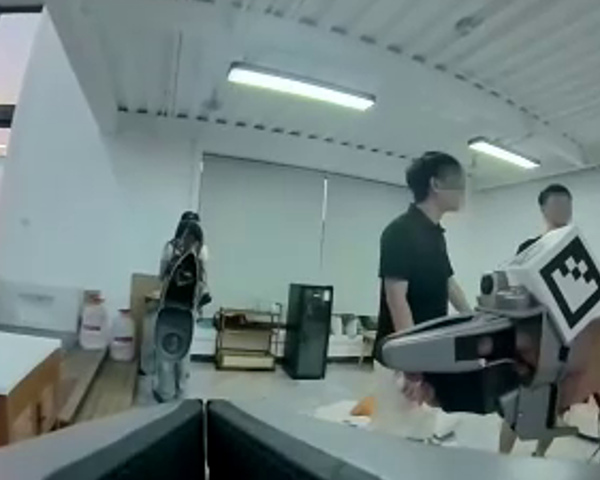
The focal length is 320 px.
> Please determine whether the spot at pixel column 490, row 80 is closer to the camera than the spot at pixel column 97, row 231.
Yes
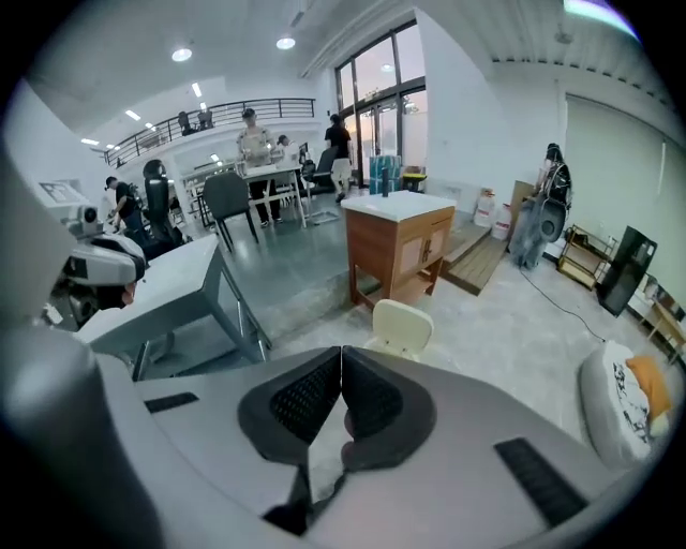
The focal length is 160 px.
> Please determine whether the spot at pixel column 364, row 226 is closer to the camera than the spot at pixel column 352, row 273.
Yes
